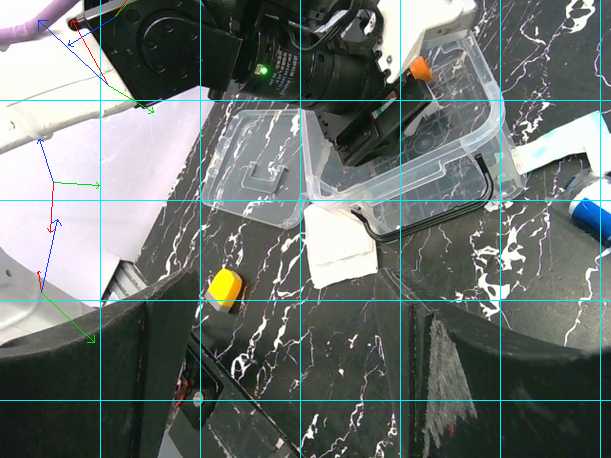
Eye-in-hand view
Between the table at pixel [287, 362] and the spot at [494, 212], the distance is 276 mm.
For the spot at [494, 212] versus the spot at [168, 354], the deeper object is the spot at [494, 212].
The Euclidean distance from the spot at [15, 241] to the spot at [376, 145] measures 637 mm.
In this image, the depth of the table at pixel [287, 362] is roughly 439 mm.
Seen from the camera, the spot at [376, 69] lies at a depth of 291 mm.
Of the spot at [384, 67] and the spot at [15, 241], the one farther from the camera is the spot at [15, 241].
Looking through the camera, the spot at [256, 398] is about 451 mm away.
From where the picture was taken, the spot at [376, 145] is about 333 mm away.
